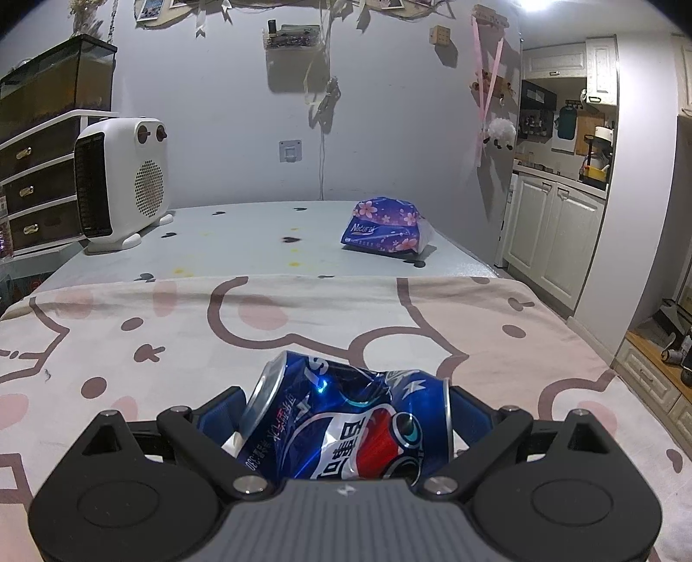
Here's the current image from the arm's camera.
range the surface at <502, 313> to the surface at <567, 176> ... 267.7 centimetres.
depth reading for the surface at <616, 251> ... 131.6 centimetres.
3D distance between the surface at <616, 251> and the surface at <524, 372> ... 180.7 centimetres.
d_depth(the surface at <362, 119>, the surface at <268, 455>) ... 60.0 centimetres.
